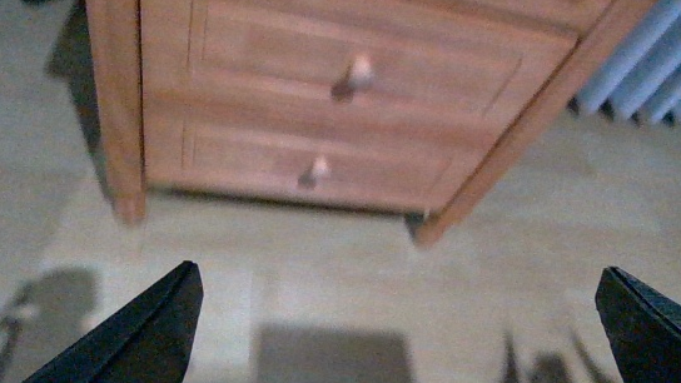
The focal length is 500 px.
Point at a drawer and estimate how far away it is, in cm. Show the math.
Pixel: (198, 154)
Endpoints: (146, 146), (458, 186)
Span in the image = sqrt((458 - 146)**2 + (186 - 146)**2) = 315 px
Real span ~ 34.9 cm
Distance from the camera = focal length * real span / span in the image = 500 * 34.9 / 315 = 55.4 cm
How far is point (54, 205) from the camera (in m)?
0.595
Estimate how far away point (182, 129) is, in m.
0.472
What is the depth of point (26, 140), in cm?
63.6
